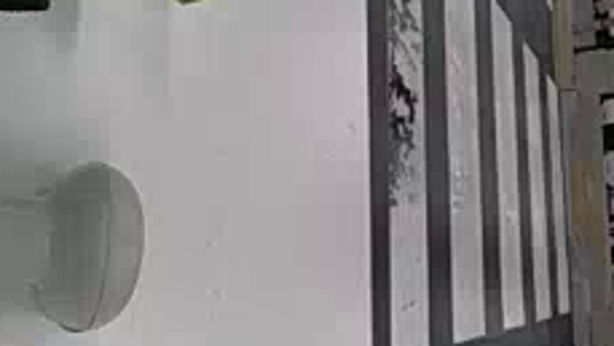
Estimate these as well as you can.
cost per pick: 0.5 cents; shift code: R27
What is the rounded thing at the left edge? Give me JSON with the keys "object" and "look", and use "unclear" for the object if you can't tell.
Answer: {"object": "unclear", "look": "smooth, grey and rounded"}
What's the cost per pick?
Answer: 0.5 cents
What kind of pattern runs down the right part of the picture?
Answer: Dark and light stripes
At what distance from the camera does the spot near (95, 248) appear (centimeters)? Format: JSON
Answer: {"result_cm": 21}
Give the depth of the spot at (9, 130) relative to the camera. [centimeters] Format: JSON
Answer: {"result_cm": 25}
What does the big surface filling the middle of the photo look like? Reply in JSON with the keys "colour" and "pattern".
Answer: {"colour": "white", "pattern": "plain"}
